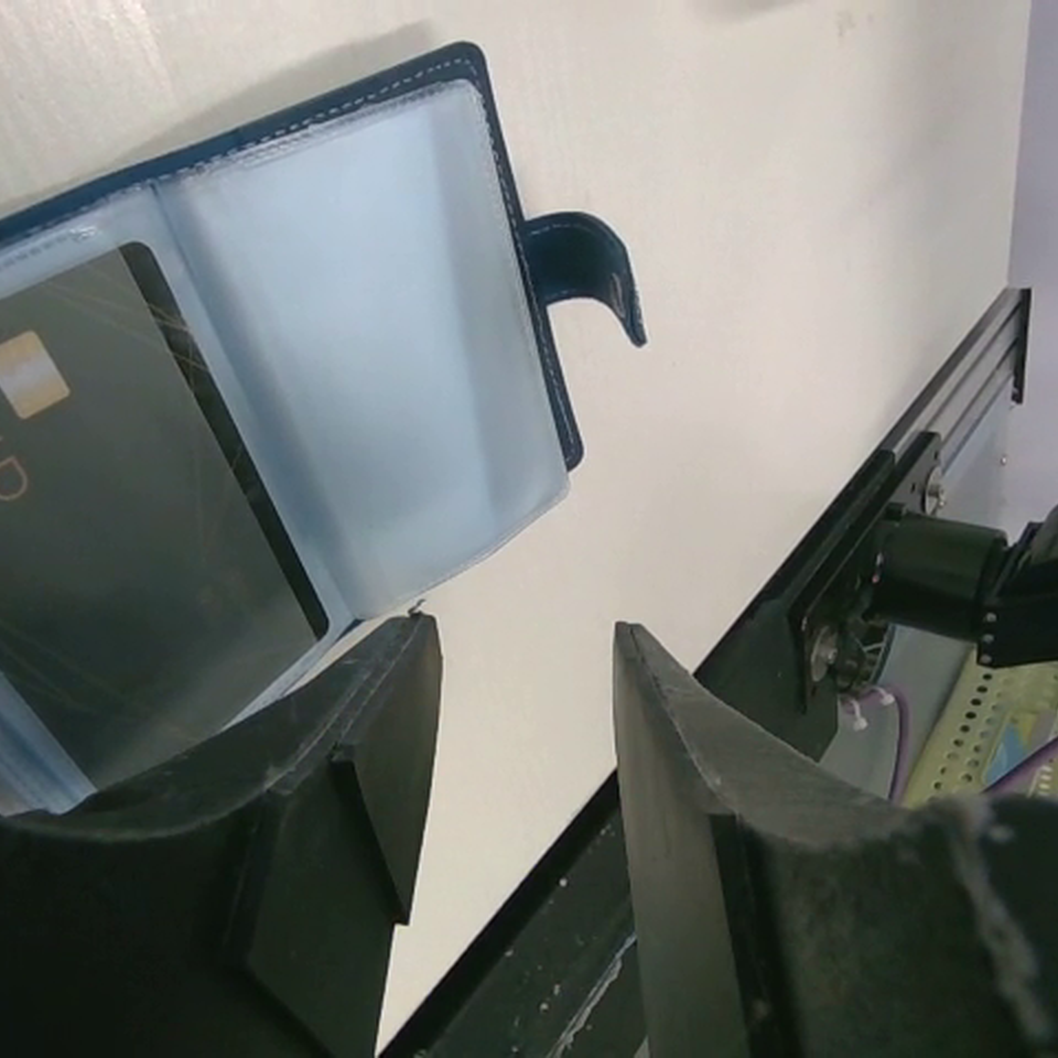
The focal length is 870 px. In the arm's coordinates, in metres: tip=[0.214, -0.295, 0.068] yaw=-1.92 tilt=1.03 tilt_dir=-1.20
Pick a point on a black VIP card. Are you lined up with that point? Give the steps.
Black VIP card: at (76, 508)
Where the gripper would land if lowered vertically: (339, 569)
Error right in the picture: about -0.050 m
Error up in the picture: about 0.023 m
Picture right, in the arm's axes = (cos(yaw), sin(yaw)) = (cos(-1.92), sin(-1.92)) = (-0.342, -0.940)
Picture up, in the arm's axes = (-sin(yaw), cos(yaw)) = (0.940, -0.342)
Move = error right * picture right + error up * picture up = -0.050 * (-0.342, -0.940) + 0.023 * (0.940, -0.342) = (0.039, 0.039) m
Goal = tip + move = (0.214, -0.295) + (0.039, 0.039) = (0.253, -0.256) m
Distance to move = sqrt(0.039^2 + 0.039^2) = 0.055 m
Lined up (within 0.02 m)? 0.055 >= 0.02, so no
